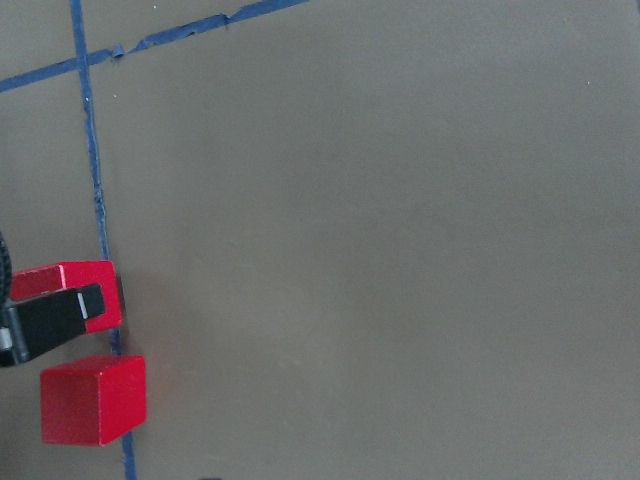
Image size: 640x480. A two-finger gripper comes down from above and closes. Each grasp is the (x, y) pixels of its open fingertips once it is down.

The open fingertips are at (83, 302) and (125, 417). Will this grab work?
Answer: No

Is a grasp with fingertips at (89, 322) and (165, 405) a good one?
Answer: No

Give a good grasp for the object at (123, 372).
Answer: [[65, 353], [139, 436]]

